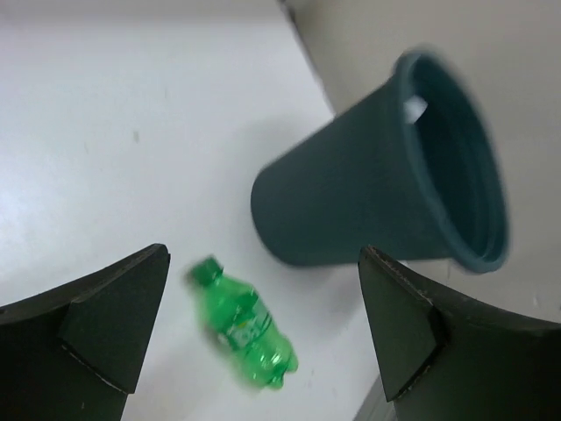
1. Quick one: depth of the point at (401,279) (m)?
Approximately 0.10 m
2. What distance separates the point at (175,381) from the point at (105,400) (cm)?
Approximately 28 cm
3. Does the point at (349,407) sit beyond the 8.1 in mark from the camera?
Yes
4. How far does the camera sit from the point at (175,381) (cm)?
Approximately 35 cm
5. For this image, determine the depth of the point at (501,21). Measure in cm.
Approximately 51 cm
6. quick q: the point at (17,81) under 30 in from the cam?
Yes
